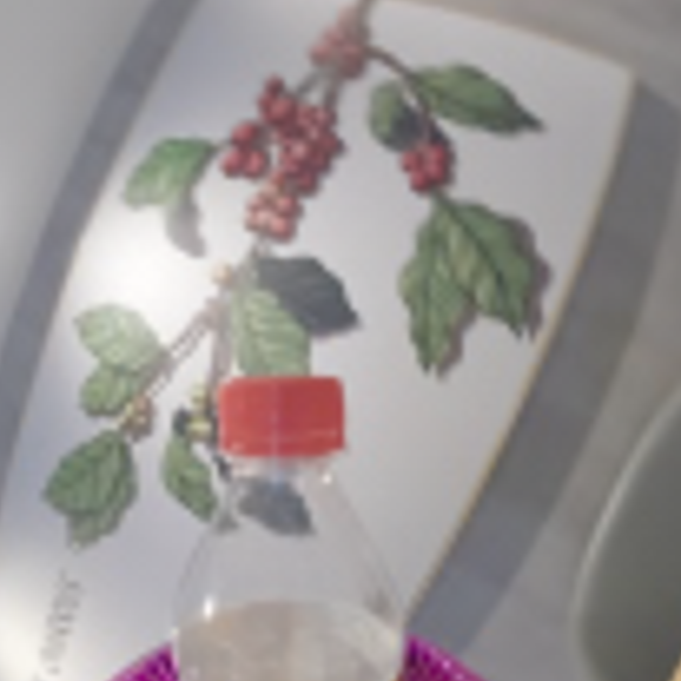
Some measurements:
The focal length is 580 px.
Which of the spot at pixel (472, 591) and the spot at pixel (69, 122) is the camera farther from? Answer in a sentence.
Given the spot at pixel (472, 591) and the spot at pixel (69, 122), the farther one from the lens is the spot at pixel (69, 122).
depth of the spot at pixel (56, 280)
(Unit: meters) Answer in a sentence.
The range from the camera to the spot at pixel (56, 280) is 1.61 m.
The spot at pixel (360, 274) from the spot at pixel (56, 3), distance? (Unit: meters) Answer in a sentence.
The actual distance between the spot at pixel (360, 274) and the spot at pixel (56, 3) is close to 1.23 m.
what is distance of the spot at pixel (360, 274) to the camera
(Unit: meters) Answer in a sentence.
Seen from the camera, the spot at pixel (360, 274) lies at a depth of 1.27 m.
